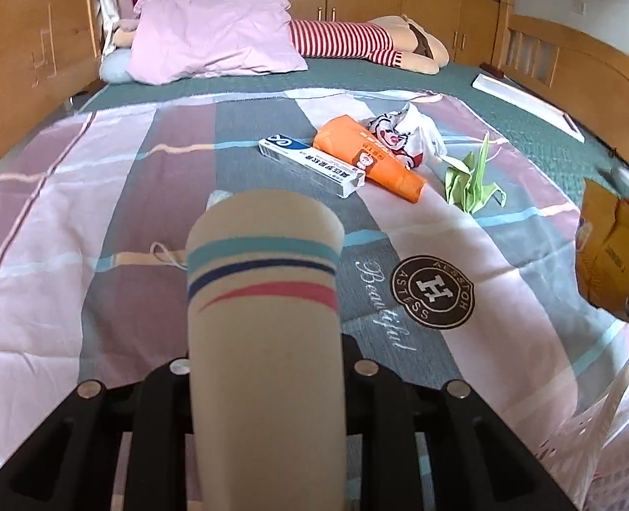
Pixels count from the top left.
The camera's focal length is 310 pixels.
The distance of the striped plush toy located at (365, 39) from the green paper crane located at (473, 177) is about 887 millimeters.
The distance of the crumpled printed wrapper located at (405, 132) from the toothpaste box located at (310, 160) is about 130 millimeters.
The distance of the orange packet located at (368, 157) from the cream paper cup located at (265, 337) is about 310 millimeters.
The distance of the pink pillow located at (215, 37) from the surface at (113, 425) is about 882 millimeters.
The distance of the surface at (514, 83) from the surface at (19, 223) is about 1968 millimeters.
